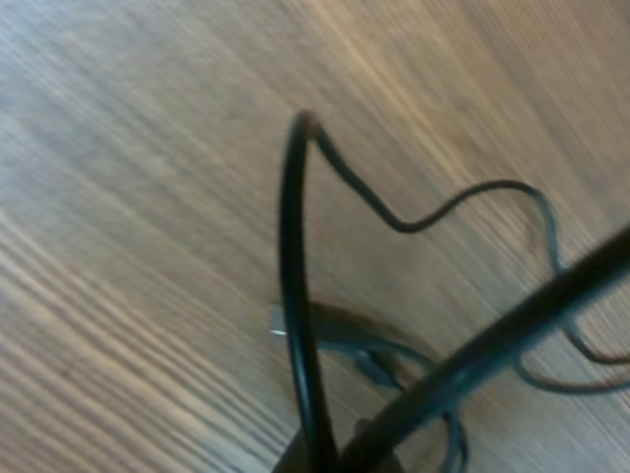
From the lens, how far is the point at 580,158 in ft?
0.766

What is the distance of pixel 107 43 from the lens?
0.608 feet

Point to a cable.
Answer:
(297, 282)

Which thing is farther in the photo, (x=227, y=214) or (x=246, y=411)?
(x=246, y=411)

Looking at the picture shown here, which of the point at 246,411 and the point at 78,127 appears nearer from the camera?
the point at 78,127

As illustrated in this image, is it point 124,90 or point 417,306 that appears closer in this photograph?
point 124,90

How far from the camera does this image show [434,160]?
0.723 feet

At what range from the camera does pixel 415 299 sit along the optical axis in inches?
9.41

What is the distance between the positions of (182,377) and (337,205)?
0.095 m

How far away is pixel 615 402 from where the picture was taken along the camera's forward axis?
11.16 inches

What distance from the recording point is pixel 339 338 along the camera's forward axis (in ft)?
0.769

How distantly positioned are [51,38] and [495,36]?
157 millimetres

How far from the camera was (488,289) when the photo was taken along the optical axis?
245mm

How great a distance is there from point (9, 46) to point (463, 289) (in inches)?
7.62

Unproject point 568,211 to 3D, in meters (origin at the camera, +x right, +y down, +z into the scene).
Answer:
(0.114, -0.011, 0.241)

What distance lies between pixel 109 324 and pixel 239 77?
0.347ft

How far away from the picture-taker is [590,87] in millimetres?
224

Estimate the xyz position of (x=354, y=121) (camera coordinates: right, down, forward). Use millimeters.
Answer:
(15, -44, 209)
